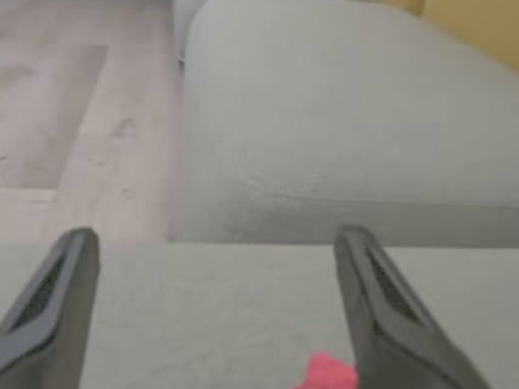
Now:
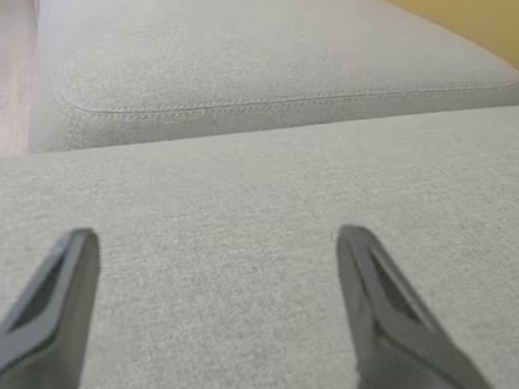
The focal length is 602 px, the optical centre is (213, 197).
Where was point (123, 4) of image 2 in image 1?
[286, 72]
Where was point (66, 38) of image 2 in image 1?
[232, 103]
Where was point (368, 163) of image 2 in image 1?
out of view
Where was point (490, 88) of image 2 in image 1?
out of view
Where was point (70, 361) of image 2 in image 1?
on the gripper
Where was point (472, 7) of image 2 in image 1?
out of view
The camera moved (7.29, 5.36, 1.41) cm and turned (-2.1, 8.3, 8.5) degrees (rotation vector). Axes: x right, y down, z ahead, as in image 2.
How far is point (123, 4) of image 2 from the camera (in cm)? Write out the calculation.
Same point in image 1: (286, 72)
Lens distortion: small
With the camera's turn undone = (286, 72) rotated by (2.1, -8.3, -8.5) degrees = (178, 46)
Disparity in x = 178 − 123 = 55 px
Pixels from centre = 178 − 213 = -35 px
Depth = (focal length × move right − pixels from centre × move ahead) ÷ disparity = (602 × 7.29 − (-35) × 1.41) ÷ 55 = (4388.58 − (-49.35)) ÷ 55 = 4437.93 ÷ 55 = 80.7 cm
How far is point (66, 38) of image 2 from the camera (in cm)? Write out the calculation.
Same point in image 1: (232, 103)
Lens distortion: small
With the camera's turn undone = (232, 103) rotated by (2.1, -8.3, -8.5) degrees = (129, 84)
Disparity in x = 129 − 66 = 63 px
Pixels from centre = 129 − 213 = -84 px
Depth = (focal length × move right − pixels from centre × move ahead) ÷ disparity = (602 × 7.29 − (-84) × 1.41) ÷ 63 = (4388.58 − (-118.44)) ÷ 63 = 4507.02 ÷ 63 = 71.5 cm
